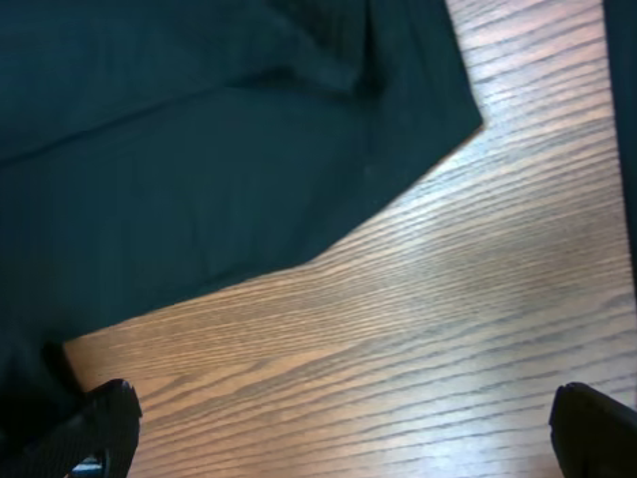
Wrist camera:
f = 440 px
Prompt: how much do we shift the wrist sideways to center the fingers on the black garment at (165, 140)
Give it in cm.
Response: Left: 13.1 cm.

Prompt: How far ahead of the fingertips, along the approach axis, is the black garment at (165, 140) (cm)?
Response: Roughly 24.6 cm.

